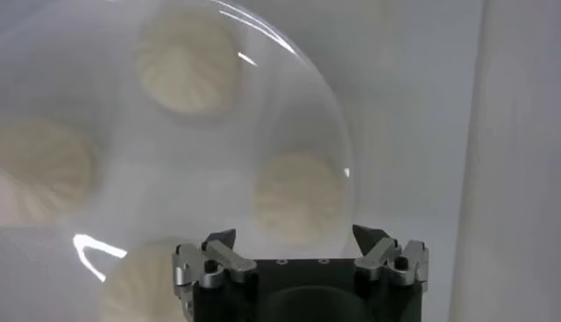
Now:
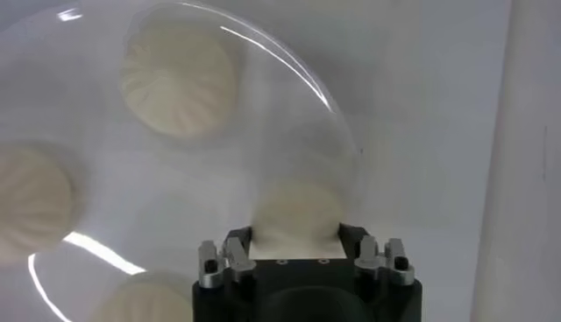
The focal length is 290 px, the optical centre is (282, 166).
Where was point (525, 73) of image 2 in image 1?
[495, 57]
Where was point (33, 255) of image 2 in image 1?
[56, 218]
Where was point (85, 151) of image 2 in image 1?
[102, 123]
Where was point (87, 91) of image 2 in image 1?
[104, 69]
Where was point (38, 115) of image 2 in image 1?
[60, 91]
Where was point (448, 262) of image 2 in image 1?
[430, 227]
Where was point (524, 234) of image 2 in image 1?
[497, 202]
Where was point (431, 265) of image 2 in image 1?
[415, 230]
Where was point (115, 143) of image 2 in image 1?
[129, 117]
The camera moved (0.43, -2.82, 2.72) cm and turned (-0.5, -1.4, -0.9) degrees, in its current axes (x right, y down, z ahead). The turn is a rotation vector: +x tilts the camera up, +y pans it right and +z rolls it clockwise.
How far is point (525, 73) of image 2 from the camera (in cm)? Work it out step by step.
Same point in image 1: (495, 57)
Lens distortion: small
Corrected for the turn = (495, 57) rotated by (0.5, 1.4, 0.9) degrees = (509, 56)
Shift in y = 56 - 73 = -17 px
Pixels from centre = 56 - 166 = -110 px
Depth = (focal length * move down - pixels from centre * move ahead) / shift = (290 * (-2.82) - (-110) * 2.72) / (-17) = (-817.8 - (-299.2)) / (-17) = -518.6 / (-17) = 30.5 cm
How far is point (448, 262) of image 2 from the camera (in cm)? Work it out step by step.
Same point in image 1: (430, 227)
Lens distortion: small
Corrected for the turn = (430, 227) rotated by (0.5, 1.4, 0.9) degrees = (438, 228)
Shift in y = 228 - 262 = -34 px
Pixels from centre = 228 - 166 = 62 px
Depth = (focal length * move down - pixels from centre * move ahead) / shift = (290 * (-2.82) - 62 * 2.72) / (-34) = (-817.8 - 168.64) / (-34) = -986.44 / (-34) = 29.0 cm
